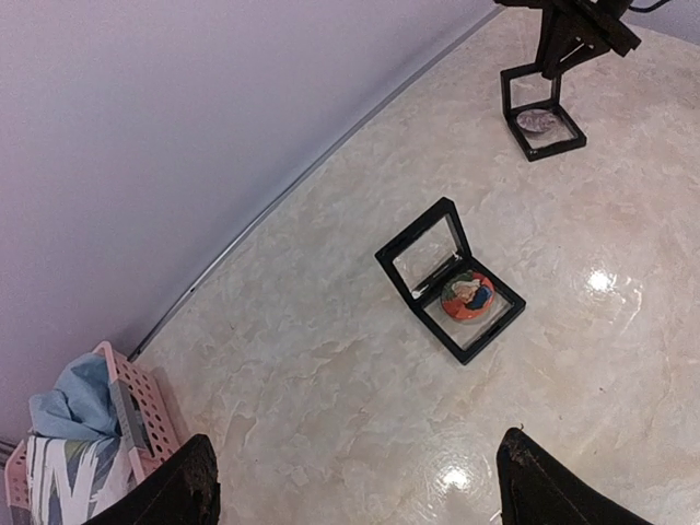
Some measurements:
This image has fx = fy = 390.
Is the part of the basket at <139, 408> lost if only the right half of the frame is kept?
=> Yes.
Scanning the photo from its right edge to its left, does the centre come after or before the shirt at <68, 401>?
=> Before.
